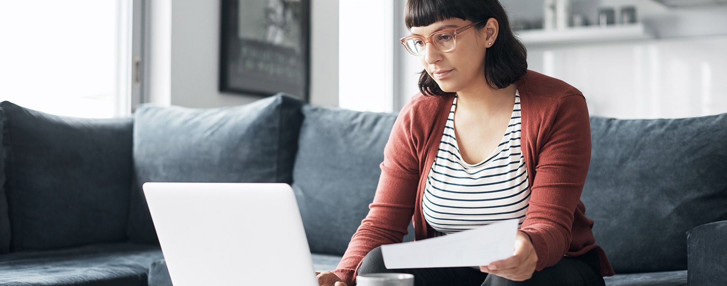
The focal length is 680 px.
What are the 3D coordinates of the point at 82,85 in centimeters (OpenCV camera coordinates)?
(-104, -21, 249)

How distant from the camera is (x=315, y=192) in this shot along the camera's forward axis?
1996mm

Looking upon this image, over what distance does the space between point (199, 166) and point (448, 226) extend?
102 cm

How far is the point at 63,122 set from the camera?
197 cm

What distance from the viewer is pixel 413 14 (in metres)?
1.26

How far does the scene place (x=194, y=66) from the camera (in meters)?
2.77

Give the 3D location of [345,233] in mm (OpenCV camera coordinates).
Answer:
(-52, 259, 1928)

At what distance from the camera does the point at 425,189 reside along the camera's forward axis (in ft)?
4.38

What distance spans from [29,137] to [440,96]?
1167 mm

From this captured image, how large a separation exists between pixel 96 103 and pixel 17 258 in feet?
3.13

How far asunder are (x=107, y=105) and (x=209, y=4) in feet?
1.96

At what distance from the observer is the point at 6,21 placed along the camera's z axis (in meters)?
2.21

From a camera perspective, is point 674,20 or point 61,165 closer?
point 61,165

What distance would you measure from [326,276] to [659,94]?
385cm

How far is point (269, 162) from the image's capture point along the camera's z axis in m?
2.06

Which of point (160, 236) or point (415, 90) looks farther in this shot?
point (415, 90)

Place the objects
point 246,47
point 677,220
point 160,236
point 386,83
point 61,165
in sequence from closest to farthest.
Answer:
point 160,236 < point 677,220 < point 61,165 < point 246,47 < point 386,83

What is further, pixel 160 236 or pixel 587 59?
pixel 587 59

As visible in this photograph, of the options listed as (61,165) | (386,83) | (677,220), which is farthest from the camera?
(386,83)

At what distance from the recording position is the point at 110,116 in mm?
2607

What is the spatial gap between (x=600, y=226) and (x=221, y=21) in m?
1.85

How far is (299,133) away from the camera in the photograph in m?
2.13

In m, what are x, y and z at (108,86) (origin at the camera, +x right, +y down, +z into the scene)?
(-0.98, -0.21, 2.59)
